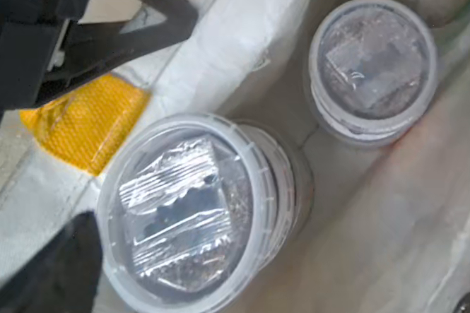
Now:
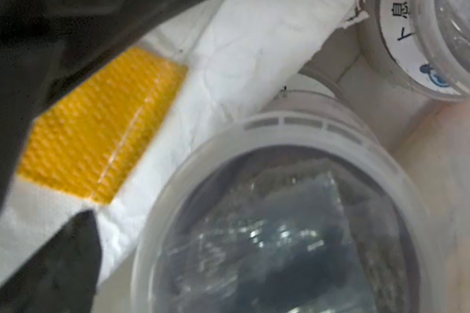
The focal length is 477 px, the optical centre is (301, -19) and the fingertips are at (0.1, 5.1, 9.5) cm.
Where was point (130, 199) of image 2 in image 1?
[108, 169]
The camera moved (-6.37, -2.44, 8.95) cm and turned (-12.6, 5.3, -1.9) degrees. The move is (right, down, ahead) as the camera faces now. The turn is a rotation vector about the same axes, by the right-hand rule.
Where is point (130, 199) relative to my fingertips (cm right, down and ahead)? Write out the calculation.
In image 1: (108, 169)
Lens distortion: small
Corrected for the turn = (108, 169) rotated by (12.6, -5.3, 1.9) degrees = (63, 54)
Shift in y = 54 - 199 = -145 px
Pixels from centre = 54 - (-19) = 73 px
Depth = (focal length · move down - pixels from centre · move ahead) / shift = (477 · (-2.44) - 73 · 8.95) / (-145) = (-1163.88 - 653.35) / (-145) = -1817.23 / (-145) = 12.5 cm
Right of the camera ≈ -4.5 cm
Down from the camera ≈ 5.3 cm
Offset = (right, down, depth) - fingertips = (-4.5, 5.3, 12.5) - (0.1, 5.1, 9.5) = (-4.6, 0.2, 3.0) cm
Is that point where the fingertips would close? no
